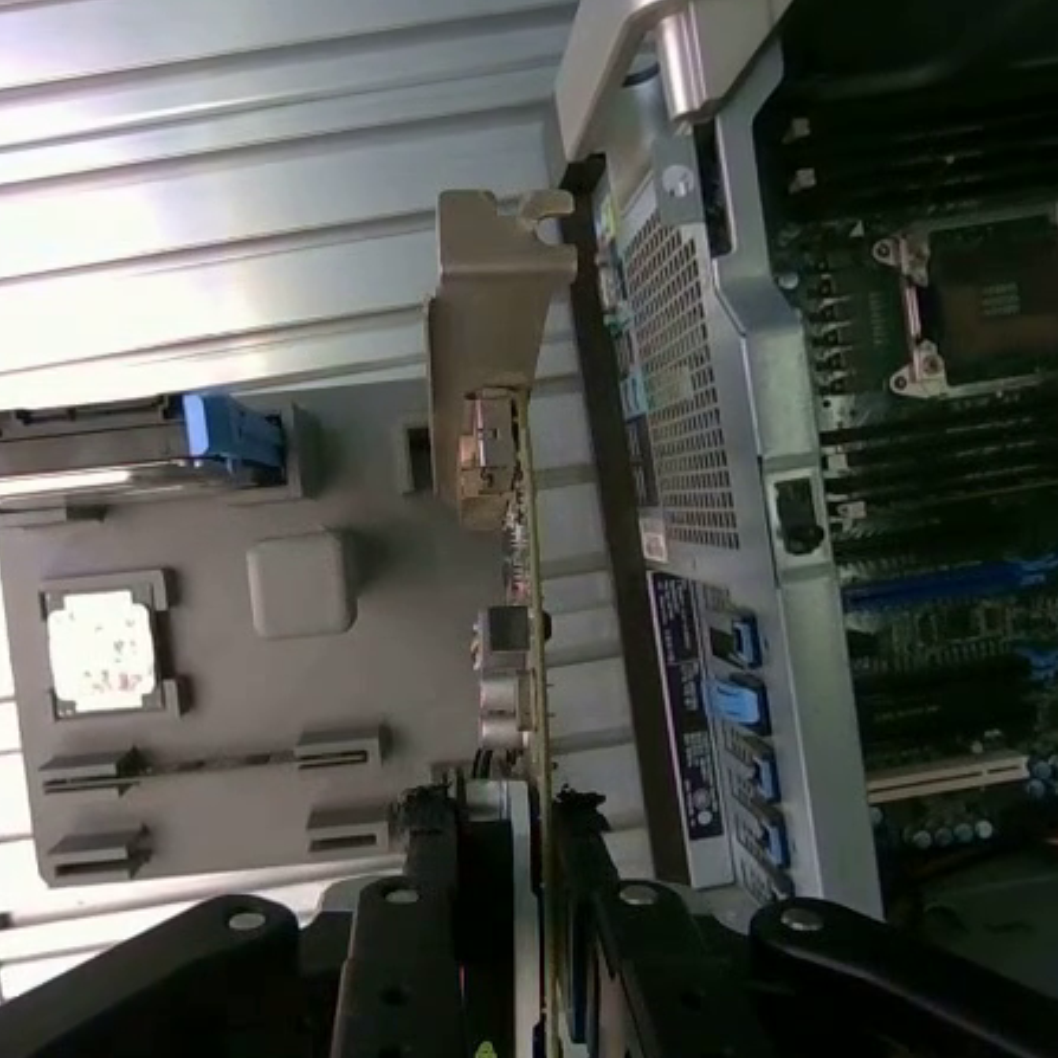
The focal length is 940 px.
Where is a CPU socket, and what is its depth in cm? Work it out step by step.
Pixel: (1000, 287)
Opposite edges: (985, 217), (1009, 385)
Apparent size = sqrt((1009 - 985)**2 + (385 - 217)**2) = 170 px
True size ~ 7.2 cm
Depth = focal length * true size / apparent size = 940 * 7.2 / 170 = 39.8 cm
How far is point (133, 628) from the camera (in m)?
0.393
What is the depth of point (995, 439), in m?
0.395
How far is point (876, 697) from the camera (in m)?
0.402
